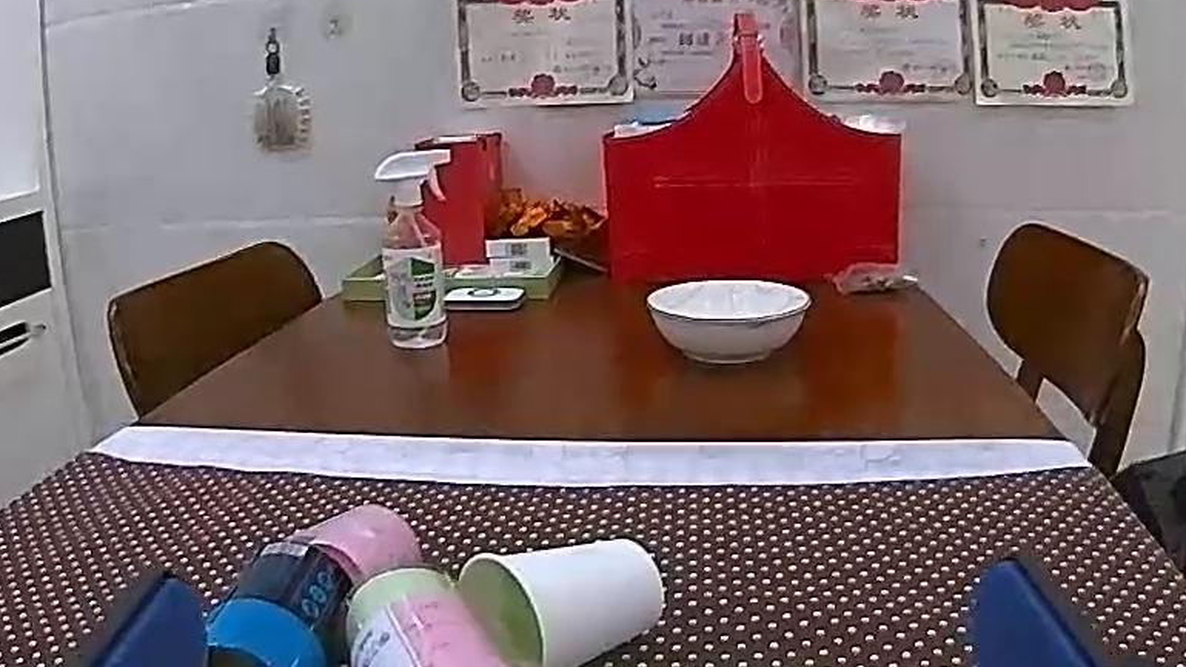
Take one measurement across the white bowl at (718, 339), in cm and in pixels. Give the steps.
Physical size ≈ 14.9 cm
Opposite edges: (655, 321), (801, 321)
Apparent size = 801 − 655 = 146 px
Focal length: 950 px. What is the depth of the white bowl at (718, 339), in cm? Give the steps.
Distance from the camera = focal length × physical size / apparent size = 950 × 14.9 / 146 = 97.0 cm
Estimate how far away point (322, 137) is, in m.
1.55
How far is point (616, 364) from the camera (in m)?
0.98
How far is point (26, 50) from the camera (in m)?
1.56
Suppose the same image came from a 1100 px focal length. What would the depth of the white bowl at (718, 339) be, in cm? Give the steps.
Distance from the camera = focal length × physical size / apparent size = 1100 × 14.9 / 146 = 112.3 cm
